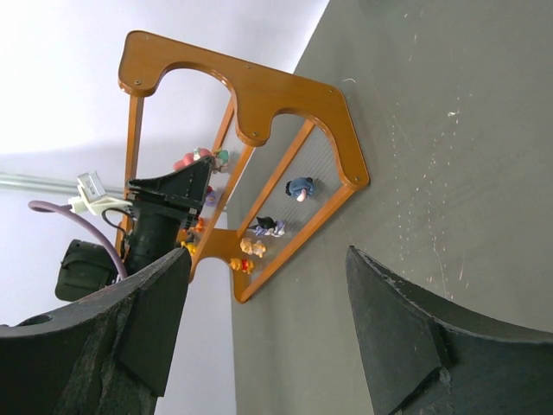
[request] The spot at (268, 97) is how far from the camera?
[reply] The spot at (268, 97) sits about 44.2 cm away.
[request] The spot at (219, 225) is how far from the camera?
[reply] The spot at (219, 225) sits about 113.0 cm away.
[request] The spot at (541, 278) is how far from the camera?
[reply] The spot at (541, 278) sits about 24.1 cm away.
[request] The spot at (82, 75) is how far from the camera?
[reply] The spot at (82, 75) sits about 71.2 cm away.
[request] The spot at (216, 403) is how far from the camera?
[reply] The spot at (216, 403) sits about 83.3 cm away.
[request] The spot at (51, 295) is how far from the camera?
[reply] The spot at (51, 295) sits about 82.5 cm away.
